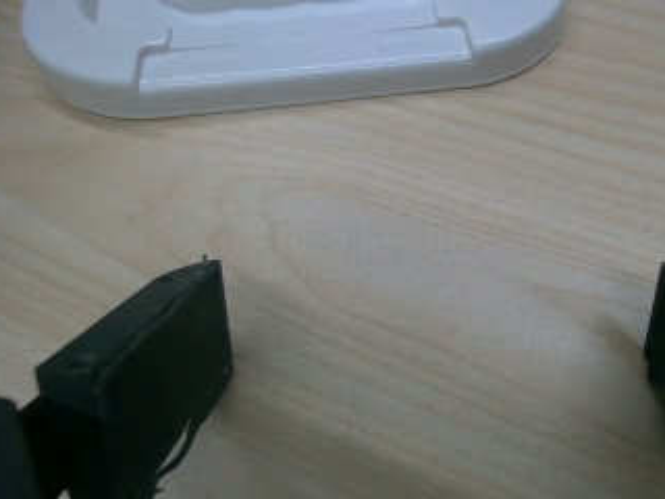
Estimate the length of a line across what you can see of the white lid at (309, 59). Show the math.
Real size ≈ 14.3 cm
Edge pixels: (36, 59), (539, 59)
Size in pixels = 539 - 36 = 503 px
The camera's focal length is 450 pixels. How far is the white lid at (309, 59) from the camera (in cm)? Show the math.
Distance from the camera = focal length · real size / size in pixels = 450 · 14.3 / 503 = 12.8 cm
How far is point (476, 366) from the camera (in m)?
0.097
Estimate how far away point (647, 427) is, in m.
0.091
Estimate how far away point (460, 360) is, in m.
0.097
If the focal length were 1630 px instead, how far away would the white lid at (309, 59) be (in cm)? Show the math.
Distance from the camera = focal length · real size / size in pixels = 1630 · 14.3 / 503 = 46.3 cm
